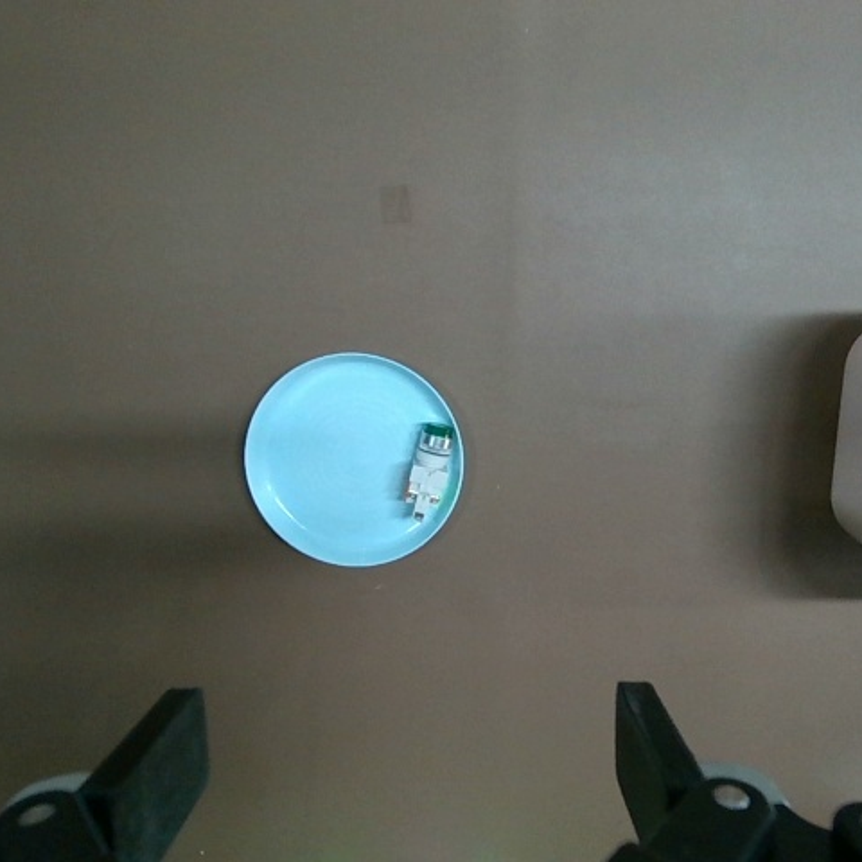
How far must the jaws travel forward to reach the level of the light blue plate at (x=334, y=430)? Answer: In the gripper's forward direction, the gap from the tips to the light blue plate measures 43.8 cm.
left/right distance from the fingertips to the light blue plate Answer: To line the gripper up with the light blue plate, it needs to move 9.7 cm to the left.
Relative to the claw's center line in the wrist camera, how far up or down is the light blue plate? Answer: To bring the jaws onto the light blue plate vertically in the wrist view, the gripper should travel 3.1 cm up.
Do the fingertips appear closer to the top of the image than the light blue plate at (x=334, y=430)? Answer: No.
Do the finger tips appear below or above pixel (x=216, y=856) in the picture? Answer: In the picture, the finger tips are above pixel (x=216, y=856).
